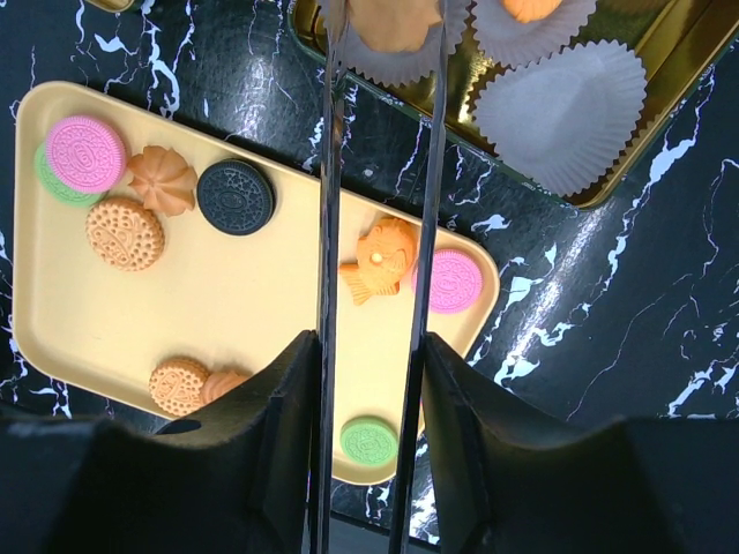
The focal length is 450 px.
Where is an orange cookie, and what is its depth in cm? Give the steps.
Pixel: (124, 231)
Endpoints: (96, 204), (153, 261)
Apparent span = sqrt((153 - 96)^2 + (261 - 204)^2) = 81 px
Real span: about 4.8 cm
Depth = focal length * real span / apparent span = 450 * 4.8 / 81 = 26.7 cm
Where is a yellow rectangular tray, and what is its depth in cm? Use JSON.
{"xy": [678, 35], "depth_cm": 22.1}
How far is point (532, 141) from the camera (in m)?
0.229
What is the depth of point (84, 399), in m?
0.368
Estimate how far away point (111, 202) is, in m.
0.280
